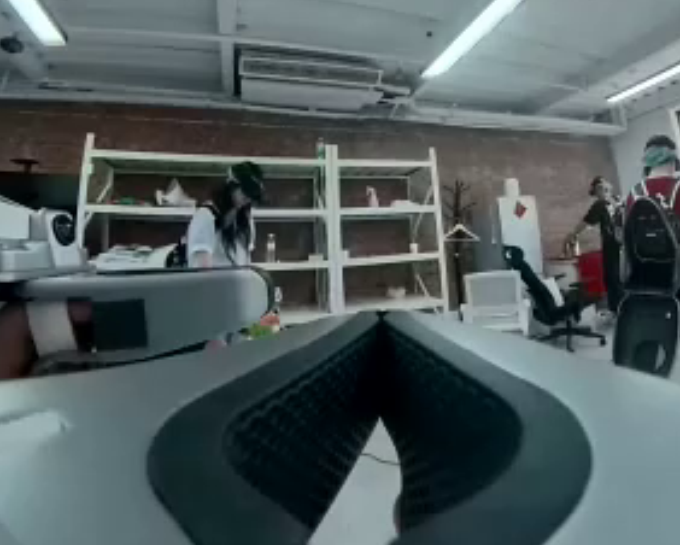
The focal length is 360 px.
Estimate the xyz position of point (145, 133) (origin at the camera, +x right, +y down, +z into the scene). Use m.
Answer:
(-1.952, -1.228, 3.255)

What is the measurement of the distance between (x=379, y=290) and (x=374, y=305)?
36.4 centimetres

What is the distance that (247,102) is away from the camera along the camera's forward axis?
330.7cm

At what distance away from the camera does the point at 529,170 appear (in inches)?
169.10

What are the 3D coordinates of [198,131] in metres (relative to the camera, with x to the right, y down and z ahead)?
(-1.439, -1.310, 3.365)

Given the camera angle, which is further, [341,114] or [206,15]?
[341,114]

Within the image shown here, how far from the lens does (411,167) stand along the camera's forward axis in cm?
333.1

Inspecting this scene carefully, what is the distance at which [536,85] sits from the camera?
3653 millimetres

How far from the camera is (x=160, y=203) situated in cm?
297.7

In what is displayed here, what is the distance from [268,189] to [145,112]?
1.48 metres

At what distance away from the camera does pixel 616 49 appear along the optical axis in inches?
104.17

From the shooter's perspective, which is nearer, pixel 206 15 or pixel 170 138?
pixel 206 15

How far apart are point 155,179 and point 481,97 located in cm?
386.1

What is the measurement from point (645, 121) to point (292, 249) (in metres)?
5.38

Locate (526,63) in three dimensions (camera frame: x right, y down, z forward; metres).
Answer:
(1.990, -2.094, 3.078)

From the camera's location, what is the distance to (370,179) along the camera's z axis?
148.04 inches

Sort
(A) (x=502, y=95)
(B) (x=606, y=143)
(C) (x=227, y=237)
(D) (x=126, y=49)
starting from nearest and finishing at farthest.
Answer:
(C) (x=227, y=237) → (D) (x=126, y=49) → (A) (x=502, y=95) → (B) (x=606, y=143)

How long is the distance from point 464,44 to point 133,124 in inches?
124.96

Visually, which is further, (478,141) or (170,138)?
(478,141)

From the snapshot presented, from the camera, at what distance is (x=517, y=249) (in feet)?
10.48

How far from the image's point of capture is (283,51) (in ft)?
8.97

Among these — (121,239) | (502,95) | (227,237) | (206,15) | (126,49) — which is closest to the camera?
(227,237)

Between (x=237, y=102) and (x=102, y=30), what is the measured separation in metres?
1.41
